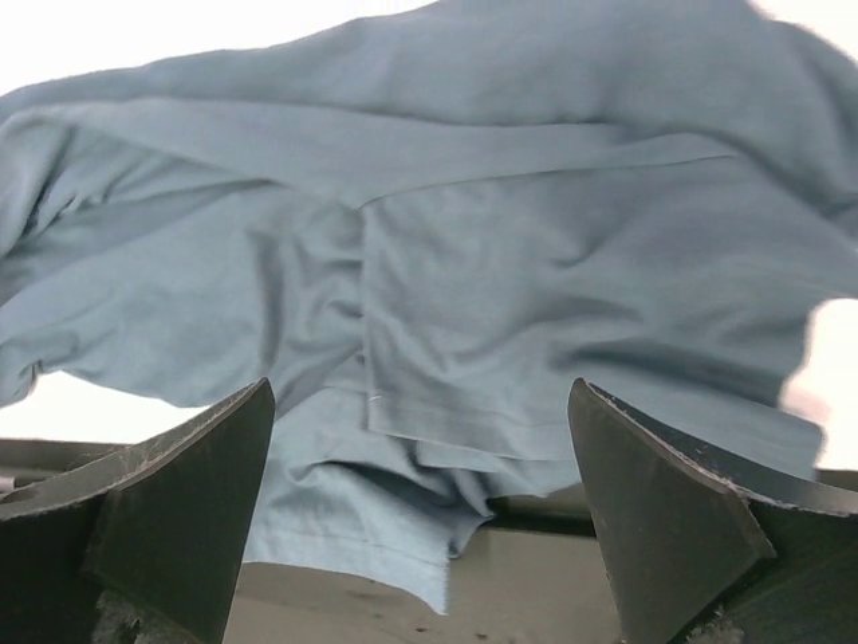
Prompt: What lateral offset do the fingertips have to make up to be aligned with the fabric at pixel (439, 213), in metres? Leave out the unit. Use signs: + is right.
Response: 0.009

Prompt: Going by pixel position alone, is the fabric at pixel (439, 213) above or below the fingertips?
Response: above

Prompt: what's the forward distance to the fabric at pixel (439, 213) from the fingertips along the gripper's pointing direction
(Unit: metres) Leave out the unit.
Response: 0.115

